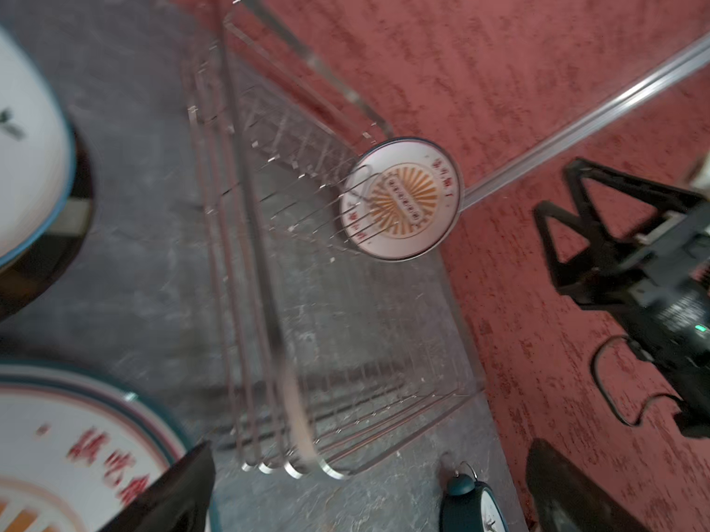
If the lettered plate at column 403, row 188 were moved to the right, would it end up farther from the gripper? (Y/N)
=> Y
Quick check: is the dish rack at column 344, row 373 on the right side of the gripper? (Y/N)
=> N
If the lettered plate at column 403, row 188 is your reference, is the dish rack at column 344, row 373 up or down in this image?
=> down
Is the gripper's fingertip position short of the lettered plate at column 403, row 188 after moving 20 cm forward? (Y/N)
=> Y
